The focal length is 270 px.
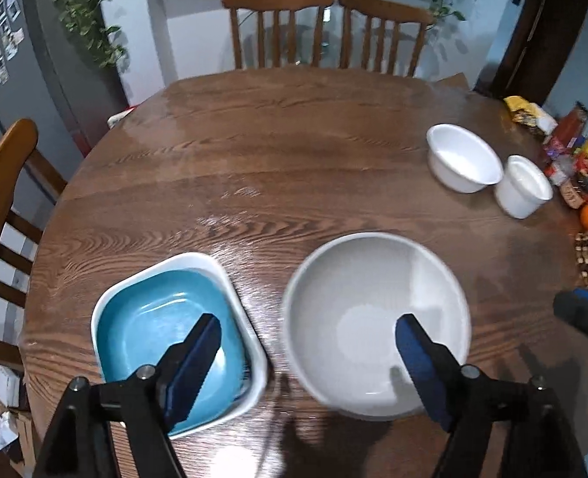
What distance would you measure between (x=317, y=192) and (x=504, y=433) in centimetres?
35.1

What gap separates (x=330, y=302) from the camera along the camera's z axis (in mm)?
217

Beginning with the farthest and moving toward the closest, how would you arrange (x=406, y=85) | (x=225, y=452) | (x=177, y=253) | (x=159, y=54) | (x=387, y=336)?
(x=159, y=54) → (x=406, y=85) → (x=177, y=253) → (x=387, y=336) → (x=225, y=452)

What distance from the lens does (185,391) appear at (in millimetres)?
76

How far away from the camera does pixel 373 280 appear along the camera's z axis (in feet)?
0.733

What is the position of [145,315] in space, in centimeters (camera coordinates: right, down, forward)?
(-13.7, 6.8, 20.9)

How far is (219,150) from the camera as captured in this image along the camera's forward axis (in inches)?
13.53

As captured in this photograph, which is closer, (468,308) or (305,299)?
(305,299)

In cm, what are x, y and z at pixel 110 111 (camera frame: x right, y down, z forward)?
(-91.6, -63.2, 97.8)

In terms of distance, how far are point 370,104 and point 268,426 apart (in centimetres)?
48.6

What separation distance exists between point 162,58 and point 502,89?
3713 millimetres

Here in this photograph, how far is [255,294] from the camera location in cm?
24.0

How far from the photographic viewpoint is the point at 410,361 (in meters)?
0.091

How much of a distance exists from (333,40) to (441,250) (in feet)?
3.990

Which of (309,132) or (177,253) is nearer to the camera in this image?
(177,253)

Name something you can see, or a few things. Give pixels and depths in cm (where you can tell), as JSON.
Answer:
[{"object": "white square plate", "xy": [241, 311], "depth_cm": 20.6}, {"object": "round wooden table", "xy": [267, 168], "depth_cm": 32.4}, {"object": "blue square plate", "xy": [166, 341]}, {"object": "large pale grey bowl", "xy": [375, 324], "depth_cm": 22.5}, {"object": "white cup-like bowl", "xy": [522, 184]}]

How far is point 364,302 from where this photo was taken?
0.234 meters

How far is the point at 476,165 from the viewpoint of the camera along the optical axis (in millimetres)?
316
